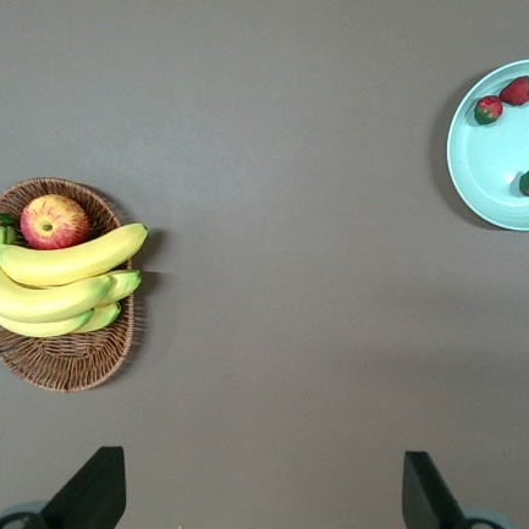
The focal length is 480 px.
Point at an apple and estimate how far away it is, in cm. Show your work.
Pixel: (53, 222)
Edge pixels: (54, 194), (54, 248)
Size in pixels = 248 - 194 = 54 px
Real size ≈ 6.3 cm
Depth = focal length × real size / size in pixels = 480 × 6.3 / 54 = 56.0 cm
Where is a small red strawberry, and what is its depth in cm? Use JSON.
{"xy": [519, 91], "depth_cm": 54.9}
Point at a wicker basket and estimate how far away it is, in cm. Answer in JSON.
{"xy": [69, 363], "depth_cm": 63.9}
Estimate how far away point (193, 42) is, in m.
0.581
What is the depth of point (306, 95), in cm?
58.6
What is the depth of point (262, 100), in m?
0.589
